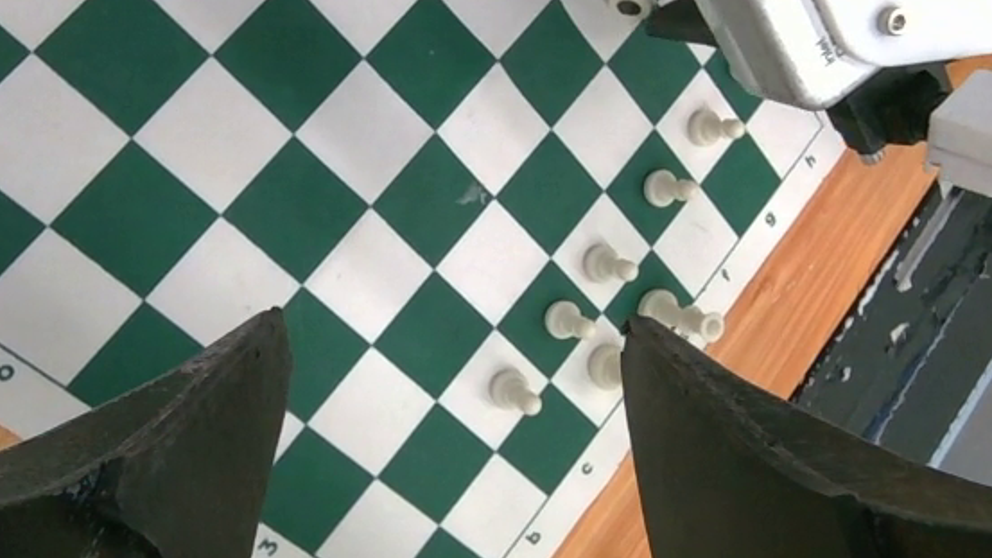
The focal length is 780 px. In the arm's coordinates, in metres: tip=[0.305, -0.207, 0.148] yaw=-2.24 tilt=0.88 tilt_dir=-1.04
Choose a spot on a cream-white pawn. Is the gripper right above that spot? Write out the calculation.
Cream-white pawn: pixel (603, 266)
Spot straight below the gripper: (300, 254)
Offset right in the image ~ 0.124 m
Offset up in the image ~ -0.007 m
Image right, in the arm's axes = (cos(yaw), sin(yaw)) = (cos(-2.24), sin(-2.24)) = (-0.620, -0.784)
Image up, in the arm's axes = (-sin(yaw), cos(yaw)) = (0.784, -0.620)
Move = offset right * image right + offset up * image up = 0.124 * (-0.620, -0.784) + (-0.007) * (0.784, -0.620) = (-0.082, -0.093) m
Target = tip + move = (0.305, -0.207) + (-0.082, -0.093) = (0.223, -0.300) m
Distance to move = sqrt((-0.082)**2 + (-0.093)**2) = 0.124 m
Lined up (within 0.02 m)? 0.124 >= 0.02, so no
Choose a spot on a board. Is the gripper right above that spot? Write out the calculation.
Board: pixel (182, 65)
Spot straight below the gripper: (300, 254)
Offset right in the image ~ -0.039 m
Offset up in the image ~ 0.064 m
Image right, in the arm's axes = (cos(yaw), sin(yaw)) = (cos(-2.24), sin(-2.24)) = (-0.620, -0.784)
Image up, in the arm's axes = (-sin(yaw), cos(yaw)) = (0.784, -0.620)
Move = offset right * image right + offset up * image up = -0.039 * (-0.620, -0.784) + 0.064 * (0.784, -0.620) = (0.074, -0.009) m
Target = tip + move = (0.305, -0.207) + (0.074, -0.009) = (0.379, -0.216) m
Distance to move = sqrt(0.074**2 + (-0.009)**2) = 0.075 m
Lined up (within 0.02 m)? 0.075 >= 0.02, so no
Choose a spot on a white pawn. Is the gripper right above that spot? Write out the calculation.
White pawn: pixel (668, 187)
Spot straight below the gripper: (300, 254)
Offset right in the image ~ 0.155 m
Offset up in the image ~ 0.025 m
Image right, in the arm's axes = (cos(yaw), sin(yaw)) = (cos(-2.24), sin(-2.24)) = (-0.620, -0.784)
Image up, in the arm's axes = (-sin(yaw), cos(yaw)) = (0.784, -0.620)
Move = offset right * image right + offset up * image up = 0.155 * (-0.620, -0.784) + 0.025 * (0.784, -0.620) = (-0.076, -0.137) m
Target = tip + move = (0.305, -0.207) + (-0.076, -0.137) = (0.229, -0.344) m
Distance to move = sqrt((-0.076)**2 + (-0.137)**2) = 0.157 m
Lined up (within 0.02 m)? 0.157 >= 0.02, so no
